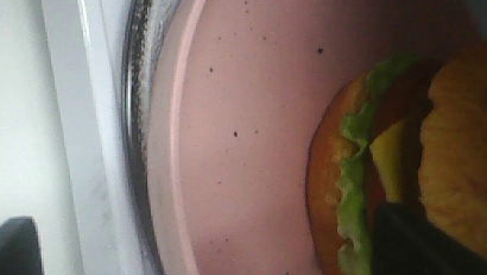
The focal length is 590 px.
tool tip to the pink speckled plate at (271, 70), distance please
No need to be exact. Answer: 5 inches
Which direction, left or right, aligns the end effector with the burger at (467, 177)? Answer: right
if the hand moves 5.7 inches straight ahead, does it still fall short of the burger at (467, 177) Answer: no
